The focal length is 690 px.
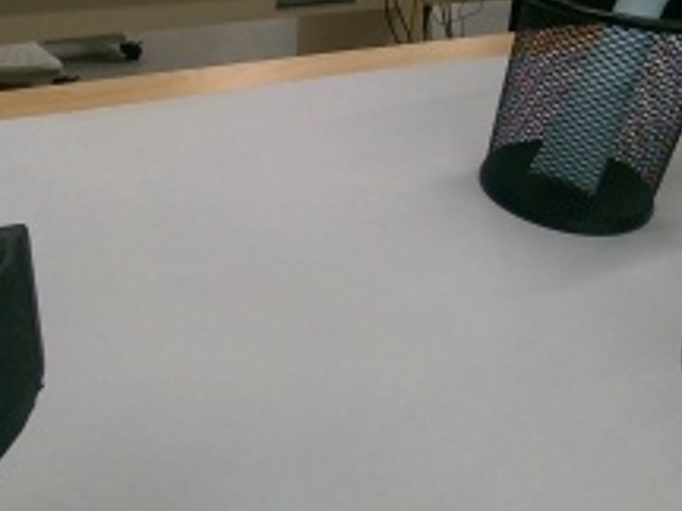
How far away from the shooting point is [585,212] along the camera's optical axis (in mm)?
312

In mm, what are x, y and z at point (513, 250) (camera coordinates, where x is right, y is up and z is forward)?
(73, 3, 301)

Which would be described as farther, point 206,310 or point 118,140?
point 118,140

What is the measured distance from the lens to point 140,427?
0.203 meters

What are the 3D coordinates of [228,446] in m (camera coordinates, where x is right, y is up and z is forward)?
(-0.033, -0.055, 0.201)

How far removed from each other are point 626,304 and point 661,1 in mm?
139

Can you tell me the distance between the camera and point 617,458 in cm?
21.4

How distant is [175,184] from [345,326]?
0.402ft

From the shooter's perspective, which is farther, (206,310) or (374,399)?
(206,310)

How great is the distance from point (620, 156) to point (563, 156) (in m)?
0.023

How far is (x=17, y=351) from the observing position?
0.271ft

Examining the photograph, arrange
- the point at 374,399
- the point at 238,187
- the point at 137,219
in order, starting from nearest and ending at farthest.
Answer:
1. the point at 374,399
2. the point at 137,219
3. the point at 238,187

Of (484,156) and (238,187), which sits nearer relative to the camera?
(238,187)

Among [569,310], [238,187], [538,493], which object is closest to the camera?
[538,493]

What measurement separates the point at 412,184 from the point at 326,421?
16.0 cm

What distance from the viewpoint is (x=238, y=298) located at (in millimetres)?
257

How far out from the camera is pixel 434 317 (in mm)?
259

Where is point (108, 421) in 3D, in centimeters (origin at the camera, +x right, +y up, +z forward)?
(-7.0, -5.0, 20.4)

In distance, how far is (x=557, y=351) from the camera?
0.822 ft

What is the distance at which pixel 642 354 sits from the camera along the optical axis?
25.3 centimetres

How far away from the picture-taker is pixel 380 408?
220 millimetres

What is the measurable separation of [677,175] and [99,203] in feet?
0.977

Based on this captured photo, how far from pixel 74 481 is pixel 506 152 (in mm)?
230
